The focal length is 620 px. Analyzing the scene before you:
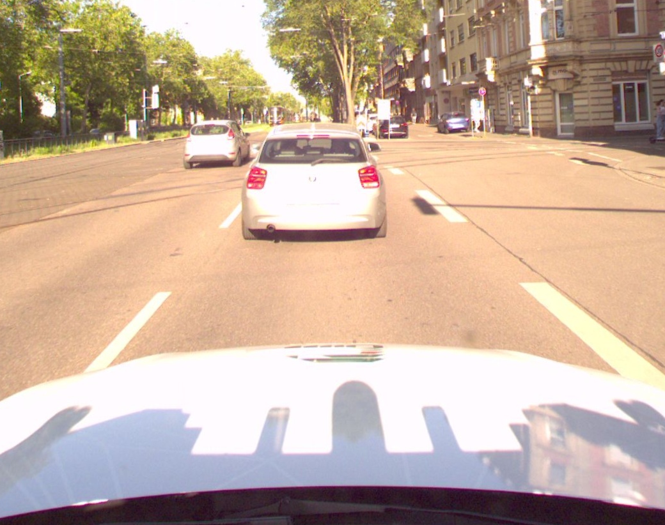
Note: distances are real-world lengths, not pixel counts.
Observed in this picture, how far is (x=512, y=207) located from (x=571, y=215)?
3.07 ft

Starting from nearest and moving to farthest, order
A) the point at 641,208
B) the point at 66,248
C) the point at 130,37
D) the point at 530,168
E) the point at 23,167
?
the point at 66,248 → the point at 641,208 → the point at 530,168 → the point at 23,167 → the point at 130,37

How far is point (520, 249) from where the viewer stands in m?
7.01

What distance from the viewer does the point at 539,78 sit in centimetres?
3121

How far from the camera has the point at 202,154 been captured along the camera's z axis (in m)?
17.5

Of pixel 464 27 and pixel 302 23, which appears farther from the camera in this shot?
pixel 302 23

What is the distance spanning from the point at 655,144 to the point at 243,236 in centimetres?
1979

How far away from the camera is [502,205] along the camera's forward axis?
10.0 metres

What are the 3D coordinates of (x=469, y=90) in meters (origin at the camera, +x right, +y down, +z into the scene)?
(9.95, -12.15, 43.49)

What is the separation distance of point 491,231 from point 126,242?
14.9 feet

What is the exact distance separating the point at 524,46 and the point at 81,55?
51060mm

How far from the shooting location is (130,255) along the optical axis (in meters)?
6.96

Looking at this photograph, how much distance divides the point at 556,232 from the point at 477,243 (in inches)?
47.8

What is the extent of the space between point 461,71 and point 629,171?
3807cm

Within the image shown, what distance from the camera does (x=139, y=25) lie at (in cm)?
7388

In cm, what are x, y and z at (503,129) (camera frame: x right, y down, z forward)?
(1091, -827, 3888)

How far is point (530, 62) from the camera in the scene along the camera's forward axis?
30.2 m

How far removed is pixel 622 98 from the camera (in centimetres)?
2973

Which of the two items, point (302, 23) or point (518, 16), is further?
point (302, 23)

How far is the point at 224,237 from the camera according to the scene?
7885mm

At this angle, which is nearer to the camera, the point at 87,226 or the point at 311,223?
the point at 311,223

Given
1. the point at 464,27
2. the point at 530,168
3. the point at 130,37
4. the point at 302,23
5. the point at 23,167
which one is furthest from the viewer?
the point at 130,37

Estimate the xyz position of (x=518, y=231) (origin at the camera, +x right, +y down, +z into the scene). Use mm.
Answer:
(2327, -401, 7923)
